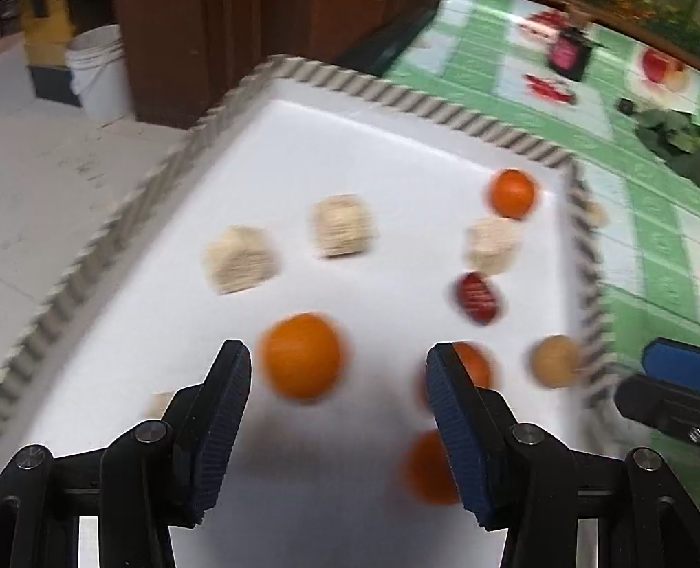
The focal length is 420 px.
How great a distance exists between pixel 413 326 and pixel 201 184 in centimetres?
13.9

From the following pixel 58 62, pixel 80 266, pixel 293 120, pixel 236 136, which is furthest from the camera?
pixel 58 62

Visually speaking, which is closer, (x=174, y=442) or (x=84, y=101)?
(x=174, y=442)

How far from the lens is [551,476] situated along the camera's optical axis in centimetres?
6.6

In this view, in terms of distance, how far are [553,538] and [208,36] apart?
1501mm

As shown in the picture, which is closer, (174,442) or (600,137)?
(174,442)

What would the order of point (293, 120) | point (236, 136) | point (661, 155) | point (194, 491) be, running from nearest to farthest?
point (194, 491), point (236, 136), point (293, 120), point (661, 155)

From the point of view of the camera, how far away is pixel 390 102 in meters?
0.27

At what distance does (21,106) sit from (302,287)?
238.2cm

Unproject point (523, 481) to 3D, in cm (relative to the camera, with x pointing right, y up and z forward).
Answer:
(3.3, -3.8, 6.9)

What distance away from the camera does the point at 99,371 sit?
0.15 m

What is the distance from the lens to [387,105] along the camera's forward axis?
26.9 centimetres

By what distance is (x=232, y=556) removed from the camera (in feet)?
0.41

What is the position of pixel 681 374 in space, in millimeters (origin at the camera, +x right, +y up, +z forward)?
(141, -42, 137)

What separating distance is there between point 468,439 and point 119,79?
6.023ft

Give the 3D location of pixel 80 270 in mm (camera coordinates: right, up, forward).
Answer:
(-106, 3, 143)

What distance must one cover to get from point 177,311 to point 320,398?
0.244ft

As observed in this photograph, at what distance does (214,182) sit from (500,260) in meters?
0.17

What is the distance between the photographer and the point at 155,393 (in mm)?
156

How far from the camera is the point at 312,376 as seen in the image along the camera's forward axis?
0.15 metres

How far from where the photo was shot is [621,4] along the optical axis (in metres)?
0.88

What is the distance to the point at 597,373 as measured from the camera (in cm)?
16.4

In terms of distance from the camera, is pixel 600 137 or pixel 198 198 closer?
pixel 198 198
